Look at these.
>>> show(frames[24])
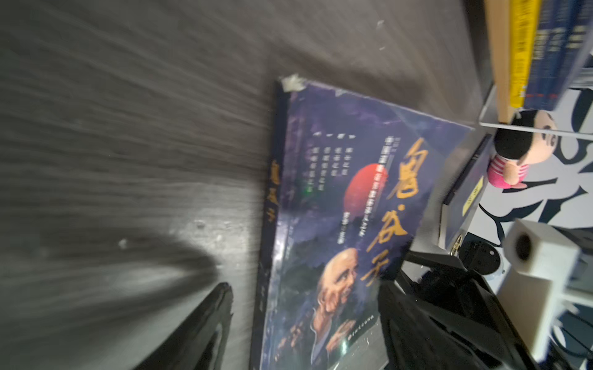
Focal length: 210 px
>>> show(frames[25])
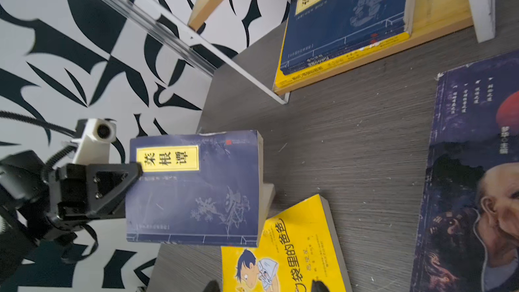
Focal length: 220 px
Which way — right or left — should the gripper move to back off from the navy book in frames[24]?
Left
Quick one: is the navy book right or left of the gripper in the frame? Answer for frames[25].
Right
